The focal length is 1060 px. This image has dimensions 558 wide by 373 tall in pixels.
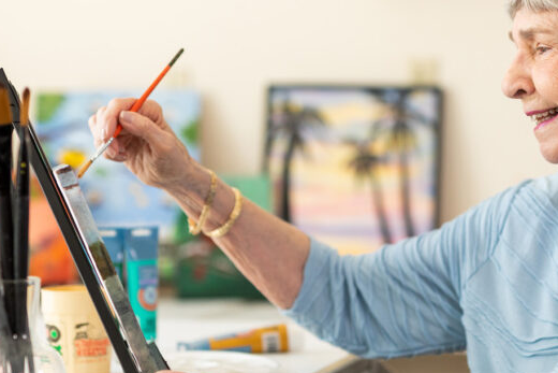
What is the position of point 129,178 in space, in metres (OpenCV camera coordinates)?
(-0.36, -0.02, 2.57)

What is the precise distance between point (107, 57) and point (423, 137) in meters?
0.82

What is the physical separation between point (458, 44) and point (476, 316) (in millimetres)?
1254

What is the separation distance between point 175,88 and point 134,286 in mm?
1304

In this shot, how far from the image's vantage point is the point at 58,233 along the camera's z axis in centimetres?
239

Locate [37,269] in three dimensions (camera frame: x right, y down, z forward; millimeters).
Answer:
(-542, 186, 2410)

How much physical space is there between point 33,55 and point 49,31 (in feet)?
0.24

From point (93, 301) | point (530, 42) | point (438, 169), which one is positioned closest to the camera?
point (93, 301)

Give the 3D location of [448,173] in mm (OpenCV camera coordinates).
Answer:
(408, -31, 2538)

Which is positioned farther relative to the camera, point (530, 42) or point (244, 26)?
point (244, 26)

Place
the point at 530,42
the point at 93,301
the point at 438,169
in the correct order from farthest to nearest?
the point at 438,169
the point at 530,42
the point at 93,301

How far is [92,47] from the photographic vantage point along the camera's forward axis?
271 centimetres

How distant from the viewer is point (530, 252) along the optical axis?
53.2 inches

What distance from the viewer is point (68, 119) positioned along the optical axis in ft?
8.63

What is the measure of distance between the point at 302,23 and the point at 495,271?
1.33m

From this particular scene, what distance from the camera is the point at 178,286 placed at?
2.42m

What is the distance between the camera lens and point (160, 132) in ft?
4.29

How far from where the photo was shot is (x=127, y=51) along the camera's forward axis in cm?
268

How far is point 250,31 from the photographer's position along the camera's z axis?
2.62 metres

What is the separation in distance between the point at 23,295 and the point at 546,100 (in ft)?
2.14

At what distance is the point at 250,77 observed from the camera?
8.59ft

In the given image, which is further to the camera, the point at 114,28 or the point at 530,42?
the point at 114,28

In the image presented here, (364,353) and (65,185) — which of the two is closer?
(65,185)
